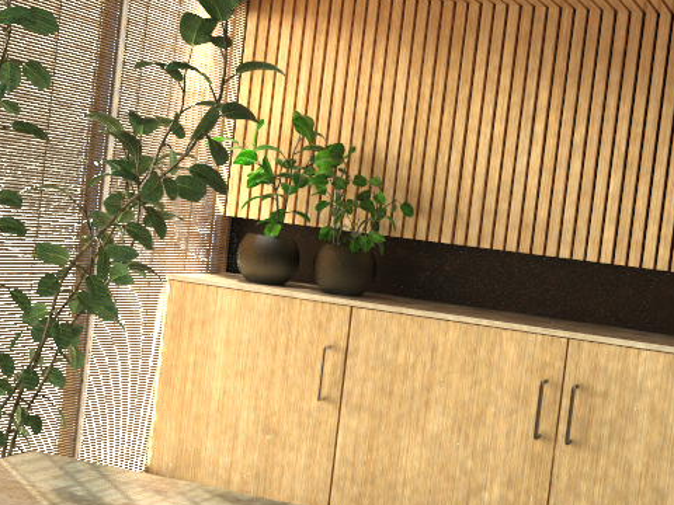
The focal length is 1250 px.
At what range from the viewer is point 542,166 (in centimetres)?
735

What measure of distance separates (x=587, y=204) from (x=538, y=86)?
0.76m

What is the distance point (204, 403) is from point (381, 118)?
2.00 metres

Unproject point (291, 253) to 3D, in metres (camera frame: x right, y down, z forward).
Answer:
(-0.27, 0.00, 7.37)

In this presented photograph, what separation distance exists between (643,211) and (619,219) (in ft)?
0.47

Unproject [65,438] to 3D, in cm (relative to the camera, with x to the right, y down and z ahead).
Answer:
(-143, 98, 665)

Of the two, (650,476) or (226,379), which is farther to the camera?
(226,379)

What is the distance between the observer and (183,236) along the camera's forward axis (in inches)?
296

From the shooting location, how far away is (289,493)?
23.2ft

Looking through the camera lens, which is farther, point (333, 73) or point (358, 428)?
point (333, 73)

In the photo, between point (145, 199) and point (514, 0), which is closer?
point (145, 199)

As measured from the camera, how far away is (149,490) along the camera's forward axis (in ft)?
11.5

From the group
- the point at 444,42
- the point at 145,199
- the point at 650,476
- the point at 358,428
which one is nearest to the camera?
the point at 145,199

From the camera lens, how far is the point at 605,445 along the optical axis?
6.38 meters

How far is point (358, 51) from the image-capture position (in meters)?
7.60

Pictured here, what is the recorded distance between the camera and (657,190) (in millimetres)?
6882

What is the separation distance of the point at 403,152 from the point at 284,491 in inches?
83.5

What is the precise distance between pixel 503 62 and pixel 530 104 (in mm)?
299

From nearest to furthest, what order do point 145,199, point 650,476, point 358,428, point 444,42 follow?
point 145,199 < point 650,476 < point 358,428 < point 444,42

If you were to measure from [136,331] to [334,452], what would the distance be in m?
1.32

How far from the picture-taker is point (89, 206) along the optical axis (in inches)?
259

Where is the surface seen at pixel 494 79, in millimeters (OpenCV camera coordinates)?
(925, -1014, 7262)

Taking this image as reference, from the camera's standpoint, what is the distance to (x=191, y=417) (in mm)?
7326
